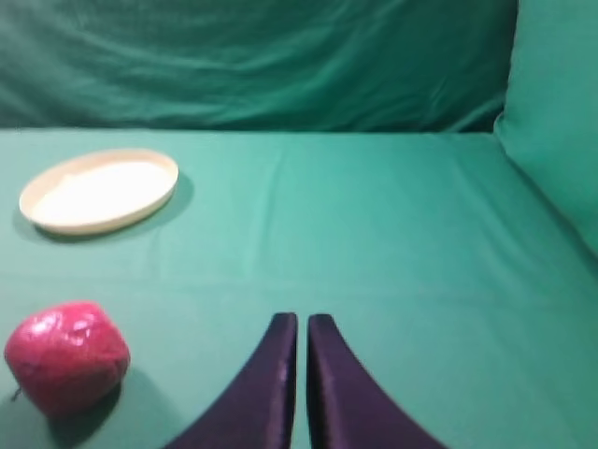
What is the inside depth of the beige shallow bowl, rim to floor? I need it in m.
0.02 m

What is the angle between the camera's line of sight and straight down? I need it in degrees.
54°

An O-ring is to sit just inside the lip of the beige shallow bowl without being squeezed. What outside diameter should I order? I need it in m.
0.18 m

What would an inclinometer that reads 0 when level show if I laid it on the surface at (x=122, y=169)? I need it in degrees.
4°

